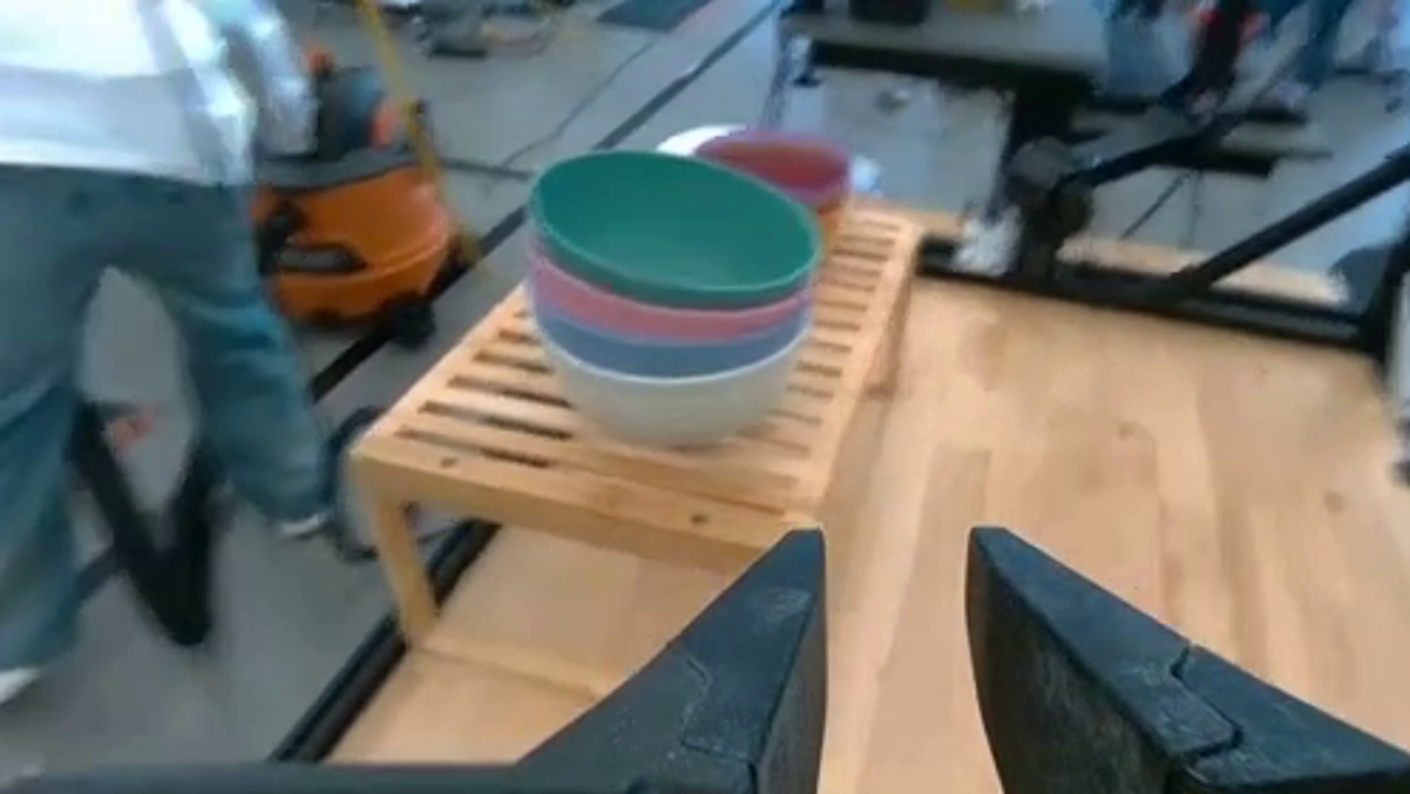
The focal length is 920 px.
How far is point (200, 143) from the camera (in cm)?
107.5
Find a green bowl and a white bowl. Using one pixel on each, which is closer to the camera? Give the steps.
Green bowl: pixel (668, 228), depth ≈ 52.2 cm
White bowl: pixel (662, 412), depth ≈ 45.7 cm
Comparison: 45.7 < 52.2
Closer: white bowl
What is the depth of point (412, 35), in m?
4.155
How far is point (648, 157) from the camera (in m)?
0.514
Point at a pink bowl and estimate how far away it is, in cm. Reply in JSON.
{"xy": [563, 293], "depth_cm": 43.0}
